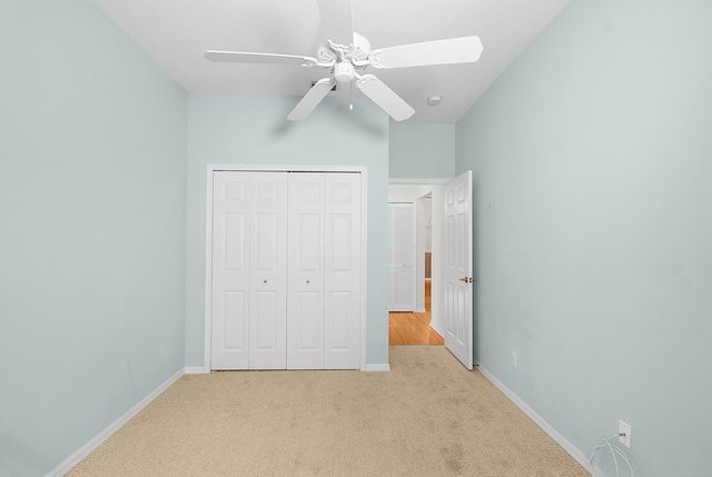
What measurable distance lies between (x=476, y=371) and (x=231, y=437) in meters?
2.30

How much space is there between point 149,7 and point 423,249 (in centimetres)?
512

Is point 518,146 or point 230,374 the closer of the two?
point 518,146

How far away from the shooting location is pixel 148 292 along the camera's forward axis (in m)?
2.58

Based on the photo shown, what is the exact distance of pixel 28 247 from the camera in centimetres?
160

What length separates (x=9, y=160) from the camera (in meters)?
1.52

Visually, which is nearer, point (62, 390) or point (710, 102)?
point (710, 102)

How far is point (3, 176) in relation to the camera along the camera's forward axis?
1.49 metres

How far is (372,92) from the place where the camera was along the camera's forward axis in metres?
2.11

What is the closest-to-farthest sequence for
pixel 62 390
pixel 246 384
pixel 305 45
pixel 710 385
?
pixel 710 385 → pixel 62 390 → pixel 305 45 → pixel 246 384

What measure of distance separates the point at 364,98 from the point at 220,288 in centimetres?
239

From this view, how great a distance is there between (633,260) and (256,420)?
250cm

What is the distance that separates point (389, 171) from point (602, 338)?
2.82m

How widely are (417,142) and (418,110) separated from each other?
1.71 ft

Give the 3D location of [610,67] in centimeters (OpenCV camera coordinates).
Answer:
(133, -90, 171)

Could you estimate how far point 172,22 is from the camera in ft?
7.22

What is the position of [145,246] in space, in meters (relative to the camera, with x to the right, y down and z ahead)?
(-1.64, 0.06, 2.54)

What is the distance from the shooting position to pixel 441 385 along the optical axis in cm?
291

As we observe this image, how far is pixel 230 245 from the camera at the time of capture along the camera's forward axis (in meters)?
3.27

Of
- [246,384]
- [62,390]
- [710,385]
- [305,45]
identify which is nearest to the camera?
[710,385]

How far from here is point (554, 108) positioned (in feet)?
7.06

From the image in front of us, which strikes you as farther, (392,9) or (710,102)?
(392,9)

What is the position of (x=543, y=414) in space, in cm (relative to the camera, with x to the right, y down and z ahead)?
(129, 121, 224)
